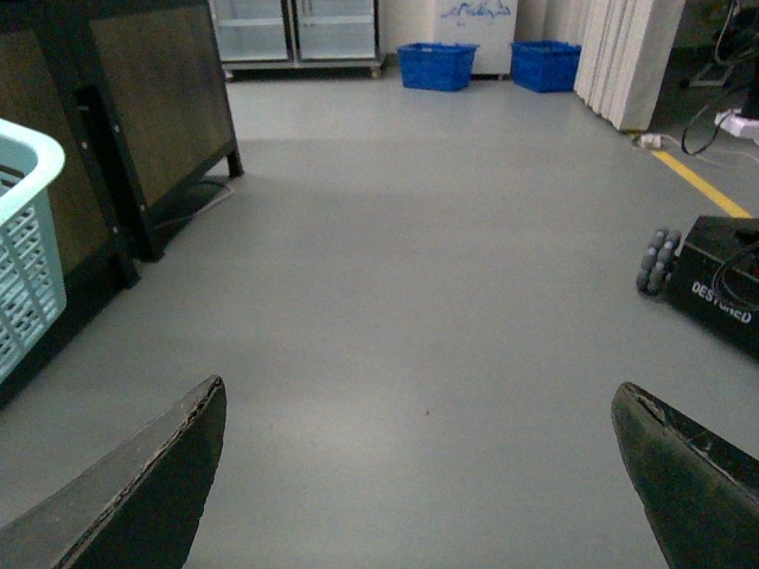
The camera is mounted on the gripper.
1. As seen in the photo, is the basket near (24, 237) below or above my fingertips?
Above
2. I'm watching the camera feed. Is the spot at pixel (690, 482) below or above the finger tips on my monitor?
Below
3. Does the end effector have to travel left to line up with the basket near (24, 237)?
Yes
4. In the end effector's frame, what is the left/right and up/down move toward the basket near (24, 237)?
Left 306 millimetres and down 88 millimetres
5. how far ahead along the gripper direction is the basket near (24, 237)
Approx. 283 millimetres
